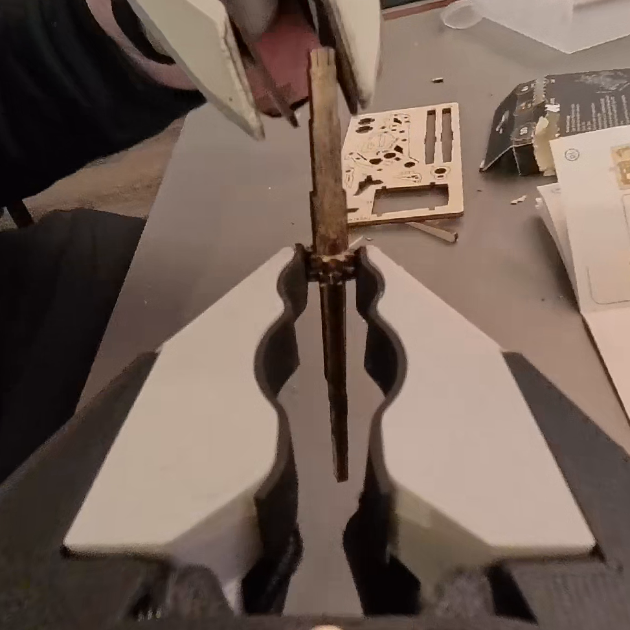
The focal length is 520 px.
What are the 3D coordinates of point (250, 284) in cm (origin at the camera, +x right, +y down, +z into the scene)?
(-1.3, -0.7, 11.3)

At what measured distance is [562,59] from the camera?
448 mm

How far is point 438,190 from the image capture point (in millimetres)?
346

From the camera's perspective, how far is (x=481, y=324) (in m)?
0.256

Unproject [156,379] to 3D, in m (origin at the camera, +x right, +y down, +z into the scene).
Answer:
(-0.026, 0.011, 0.089)

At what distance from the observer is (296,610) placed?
185 mm

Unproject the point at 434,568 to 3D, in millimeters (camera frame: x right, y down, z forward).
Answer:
(16, 34, 71)

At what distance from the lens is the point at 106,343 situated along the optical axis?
12.23 inches

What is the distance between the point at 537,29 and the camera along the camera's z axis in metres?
0.471

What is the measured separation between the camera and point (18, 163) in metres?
0.303

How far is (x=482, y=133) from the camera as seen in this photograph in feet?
1.265

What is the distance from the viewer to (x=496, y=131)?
1.194 feet
